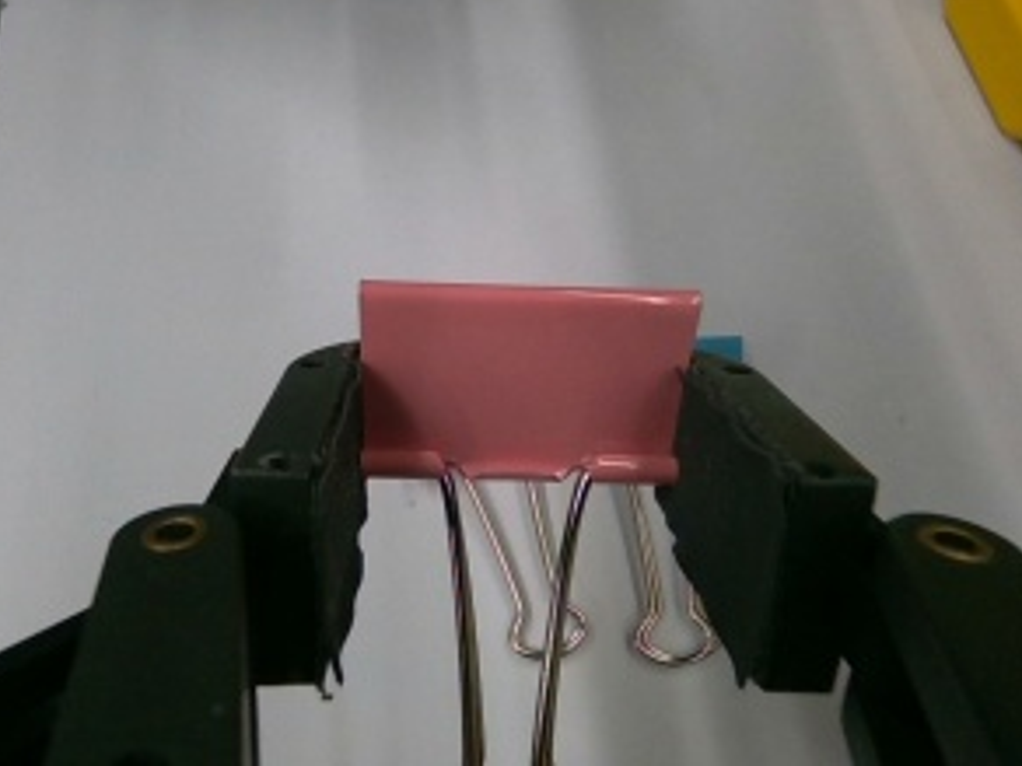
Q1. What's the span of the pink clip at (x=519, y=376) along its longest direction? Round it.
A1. I'd guess 3 cm.

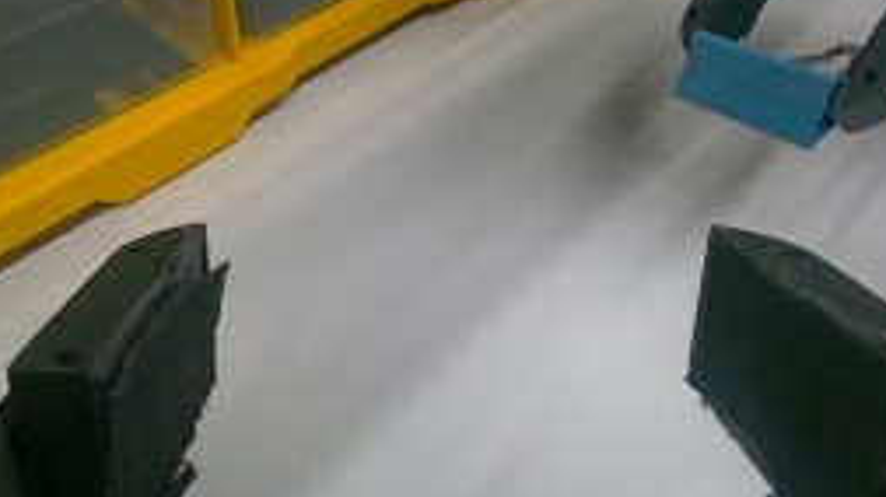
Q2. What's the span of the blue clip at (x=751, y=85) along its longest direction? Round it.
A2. I'd guess 4 cm.

